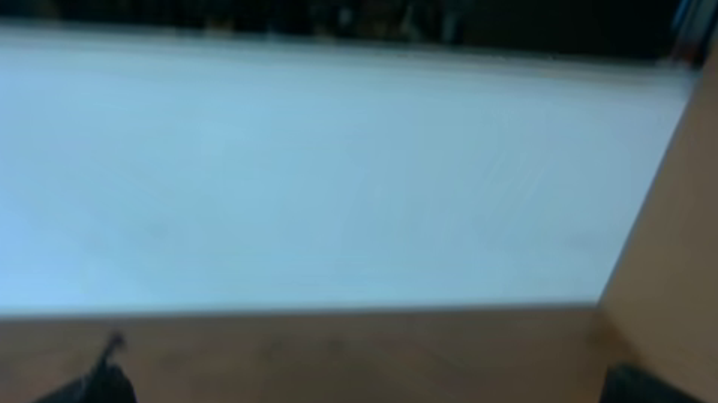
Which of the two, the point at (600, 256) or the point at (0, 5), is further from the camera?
point at (600, 256)

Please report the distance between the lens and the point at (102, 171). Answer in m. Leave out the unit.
0.592

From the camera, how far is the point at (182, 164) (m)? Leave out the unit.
0.603

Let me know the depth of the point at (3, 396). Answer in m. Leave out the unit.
0.558

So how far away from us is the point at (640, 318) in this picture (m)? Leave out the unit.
0.727

